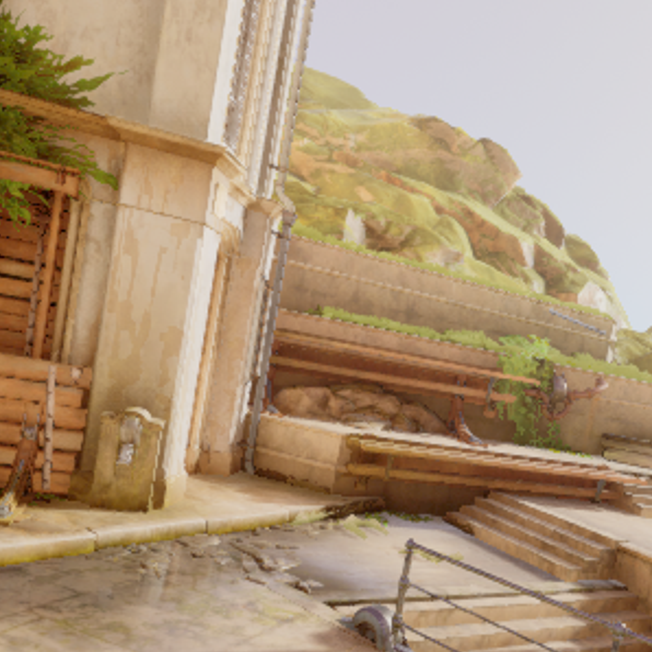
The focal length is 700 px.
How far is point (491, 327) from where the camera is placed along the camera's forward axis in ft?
54.9

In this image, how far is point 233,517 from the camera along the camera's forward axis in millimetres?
9111

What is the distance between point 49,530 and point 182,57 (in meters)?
5.71

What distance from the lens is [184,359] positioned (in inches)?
365

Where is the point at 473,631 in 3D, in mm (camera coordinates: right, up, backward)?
(1664, -3457, -7368)

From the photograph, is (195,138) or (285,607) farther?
(195,138)

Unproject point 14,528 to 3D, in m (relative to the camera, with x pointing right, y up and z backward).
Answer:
(-3.12, -2.13, -7.58)

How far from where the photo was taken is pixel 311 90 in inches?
1263

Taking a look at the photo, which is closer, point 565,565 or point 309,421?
point 565,565

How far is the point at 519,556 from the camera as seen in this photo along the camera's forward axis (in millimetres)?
9830

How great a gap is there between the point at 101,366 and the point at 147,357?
527 millimetres

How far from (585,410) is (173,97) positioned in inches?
432

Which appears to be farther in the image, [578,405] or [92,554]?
[578,405]

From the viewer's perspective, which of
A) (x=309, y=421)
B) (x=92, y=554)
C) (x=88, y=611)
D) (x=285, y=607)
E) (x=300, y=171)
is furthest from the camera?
(x=300, y=171)

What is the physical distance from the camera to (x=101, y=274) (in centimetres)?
916

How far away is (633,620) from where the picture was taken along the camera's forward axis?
27.6ft

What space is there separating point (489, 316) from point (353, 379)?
166 inches

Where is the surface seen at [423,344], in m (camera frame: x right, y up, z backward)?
(2.13, -0.45, -14.83)

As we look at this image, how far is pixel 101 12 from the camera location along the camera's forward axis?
9.38 metres

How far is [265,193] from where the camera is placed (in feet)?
40.2

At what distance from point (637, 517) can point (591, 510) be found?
943 millimetres

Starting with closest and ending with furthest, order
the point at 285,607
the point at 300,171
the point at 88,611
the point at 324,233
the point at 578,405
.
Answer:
1. the point at 88,611
2. the point at 285,607
3. the point at 578,405
4. the point at 324,233
5. the point at 300,171

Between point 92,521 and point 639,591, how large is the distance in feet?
23.5
